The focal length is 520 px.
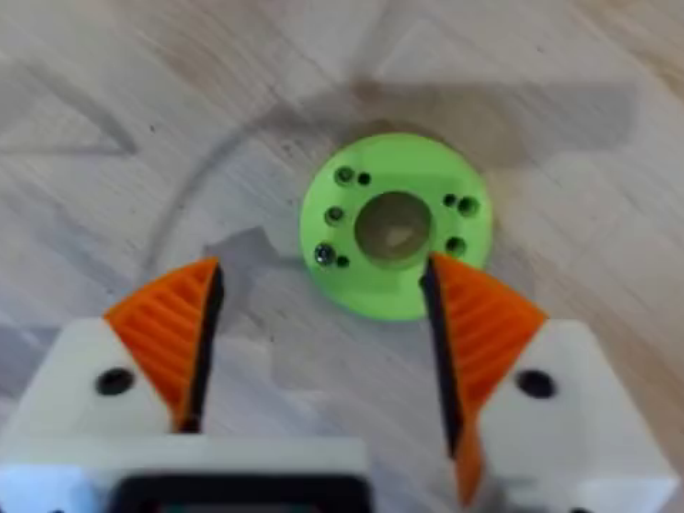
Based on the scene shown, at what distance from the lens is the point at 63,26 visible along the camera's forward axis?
24.0 cm

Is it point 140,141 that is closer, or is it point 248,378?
point 140,141

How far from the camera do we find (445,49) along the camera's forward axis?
0.244 m

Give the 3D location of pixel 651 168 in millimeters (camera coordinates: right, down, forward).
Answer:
(147, -42, 257)

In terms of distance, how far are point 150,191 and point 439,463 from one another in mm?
214

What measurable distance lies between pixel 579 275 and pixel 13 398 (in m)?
0.311

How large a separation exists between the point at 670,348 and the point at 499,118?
5.84 inches

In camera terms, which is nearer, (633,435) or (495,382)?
(633,435)

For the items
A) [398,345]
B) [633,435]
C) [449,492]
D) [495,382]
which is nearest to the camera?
[633,435]

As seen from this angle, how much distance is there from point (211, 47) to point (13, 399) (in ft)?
0.728

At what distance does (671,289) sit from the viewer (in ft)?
0.888

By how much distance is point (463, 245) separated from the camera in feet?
0.803

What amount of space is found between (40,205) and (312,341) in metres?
0.157

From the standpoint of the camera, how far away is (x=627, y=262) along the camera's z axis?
26.7cm

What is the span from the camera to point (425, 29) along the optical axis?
0.242 m

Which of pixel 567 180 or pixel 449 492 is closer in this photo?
pixel 567 180

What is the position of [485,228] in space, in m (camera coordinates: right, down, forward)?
(0.065, -0.013, 0.242)

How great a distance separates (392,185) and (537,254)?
0.085 m

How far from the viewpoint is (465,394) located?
0.148 m

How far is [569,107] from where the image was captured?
250mm

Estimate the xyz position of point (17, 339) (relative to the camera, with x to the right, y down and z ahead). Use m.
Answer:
(-0.177, 0.046, 0.275)

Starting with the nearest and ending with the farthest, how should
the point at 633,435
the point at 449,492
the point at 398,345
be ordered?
the point at 633,435 < the point at 398,345 < the point at 449,492

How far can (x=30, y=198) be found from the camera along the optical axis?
0.258 meters
